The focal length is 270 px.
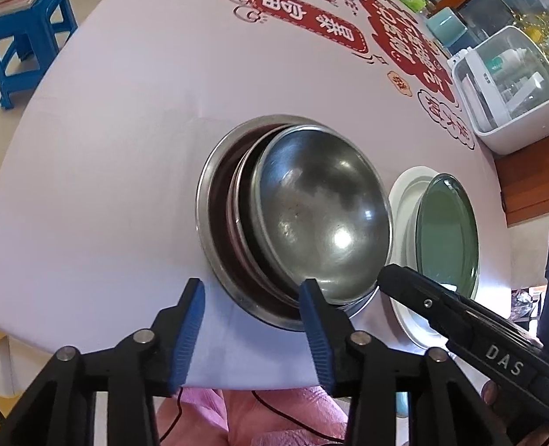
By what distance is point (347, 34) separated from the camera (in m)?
0.35

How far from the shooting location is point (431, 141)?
37.0 cm

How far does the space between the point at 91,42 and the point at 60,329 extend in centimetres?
27.6

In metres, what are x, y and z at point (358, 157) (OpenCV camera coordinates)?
(0.061, -0.046, 0.182)

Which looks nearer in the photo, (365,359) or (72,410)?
(72,410)

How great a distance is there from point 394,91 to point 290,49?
0.18 metres

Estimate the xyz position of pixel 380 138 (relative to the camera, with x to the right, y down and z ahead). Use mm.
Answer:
(135, -105, 309)

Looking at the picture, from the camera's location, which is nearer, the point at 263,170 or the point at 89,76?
the point at 263,170

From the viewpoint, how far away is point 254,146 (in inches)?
5.93

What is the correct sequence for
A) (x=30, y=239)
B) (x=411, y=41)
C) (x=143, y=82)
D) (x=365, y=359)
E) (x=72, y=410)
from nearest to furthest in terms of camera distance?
(x=72, y=410) → (x=365, y=359) → (x=30, y=239) → (x=143, y=82) → (x=411, y=41)

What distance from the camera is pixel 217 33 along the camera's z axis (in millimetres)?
248

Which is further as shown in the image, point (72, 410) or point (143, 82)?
point (143, 82)

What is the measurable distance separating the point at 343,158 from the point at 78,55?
0.889ft

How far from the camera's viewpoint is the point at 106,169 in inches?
6.90

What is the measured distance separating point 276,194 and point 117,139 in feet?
0.45

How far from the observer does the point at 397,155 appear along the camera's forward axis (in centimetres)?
31.6

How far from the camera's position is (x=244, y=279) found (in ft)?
0.48

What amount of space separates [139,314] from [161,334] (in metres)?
0.11

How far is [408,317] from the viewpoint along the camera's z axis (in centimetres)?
24.4

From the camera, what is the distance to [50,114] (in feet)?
0.52

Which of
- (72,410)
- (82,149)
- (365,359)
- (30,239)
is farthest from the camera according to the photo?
(82,149)

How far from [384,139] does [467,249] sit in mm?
184

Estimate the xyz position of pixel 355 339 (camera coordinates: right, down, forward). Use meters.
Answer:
(0.026, 0.037, 0.077)
